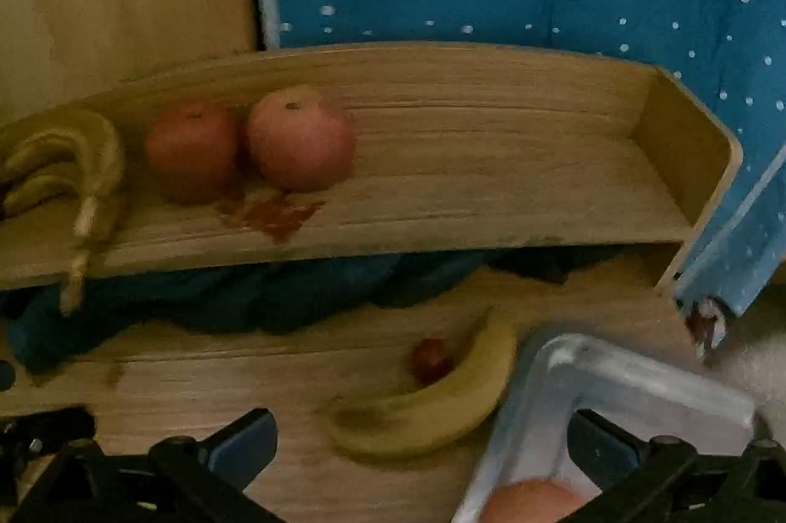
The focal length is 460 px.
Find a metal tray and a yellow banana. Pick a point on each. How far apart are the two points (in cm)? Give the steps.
Metal tray: at (565, 371), depth ≈ 27.2 cm
Yellow banana: at (412, 424), depth ≈ 22.5 cm
Gap across the image ≈ 9.6 cm
Depth gap = 27.2 - 22.5 = 4.7 cm
Distance = √(gap across the image² + depth gap²) = √(9.6² + 4.7²) = 10.7 cm
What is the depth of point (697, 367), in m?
0.27
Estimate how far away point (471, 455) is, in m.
0.24
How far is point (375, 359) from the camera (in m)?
0.27
